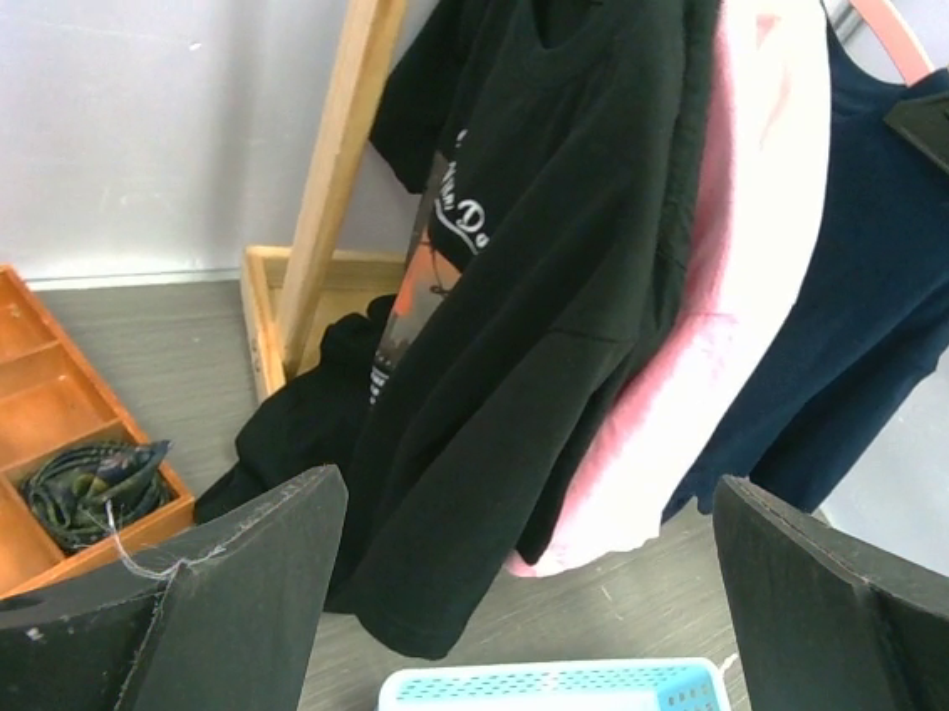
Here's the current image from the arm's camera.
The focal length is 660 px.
[request] Tell me if the tool tip is pointed at the t-shirt located at (564, 108) with no more than 42 mm of miss.
(A) No (B) Yes
[reply] (B) Yes
